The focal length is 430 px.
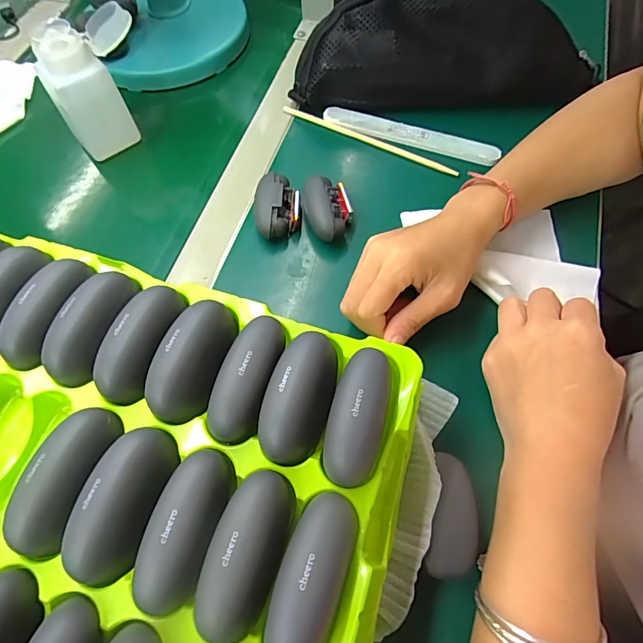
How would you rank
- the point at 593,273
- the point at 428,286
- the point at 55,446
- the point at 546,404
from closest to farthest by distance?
the point at 55,446
the point at 546,404
the point at 428,286
the point at 593,273

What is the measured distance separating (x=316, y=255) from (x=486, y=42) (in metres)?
0.26

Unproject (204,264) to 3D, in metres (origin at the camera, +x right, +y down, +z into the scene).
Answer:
(-0.100, -0.048, 0.364)

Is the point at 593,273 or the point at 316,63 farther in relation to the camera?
the point at 316,63

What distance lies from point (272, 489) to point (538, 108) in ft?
1.48

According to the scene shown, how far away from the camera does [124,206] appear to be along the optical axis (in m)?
0.50

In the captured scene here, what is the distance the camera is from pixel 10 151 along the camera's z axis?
46.1cm

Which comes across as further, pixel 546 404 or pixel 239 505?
pixel 546 404

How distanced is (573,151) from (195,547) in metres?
0.37

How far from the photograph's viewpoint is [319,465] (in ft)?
0.69

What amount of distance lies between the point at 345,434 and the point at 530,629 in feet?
0.44

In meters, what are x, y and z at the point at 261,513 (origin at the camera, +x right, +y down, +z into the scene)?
(-0.027, 0.085, 0.189)

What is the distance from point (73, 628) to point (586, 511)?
0.827ft

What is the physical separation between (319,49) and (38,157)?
0.33 meters

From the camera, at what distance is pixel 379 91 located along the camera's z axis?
421 mm

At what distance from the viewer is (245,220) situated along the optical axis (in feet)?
1.27

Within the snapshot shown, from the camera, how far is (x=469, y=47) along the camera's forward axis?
1.299ft

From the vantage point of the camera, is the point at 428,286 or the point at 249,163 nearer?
the point at 428,286

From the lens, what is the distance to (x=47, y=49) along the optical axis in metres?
0.35

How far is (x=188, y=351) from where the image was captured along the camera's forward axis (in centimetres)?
21.7

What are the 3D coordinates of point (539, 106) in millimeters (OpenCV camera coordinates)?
(221, -218, 437)

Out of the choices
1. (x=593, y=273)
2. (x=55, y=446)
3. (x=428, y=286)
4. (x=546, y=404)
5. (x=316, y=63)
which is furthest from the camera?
(x=316, y=63)

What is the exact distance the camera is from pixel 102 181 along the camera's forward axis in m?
0.47
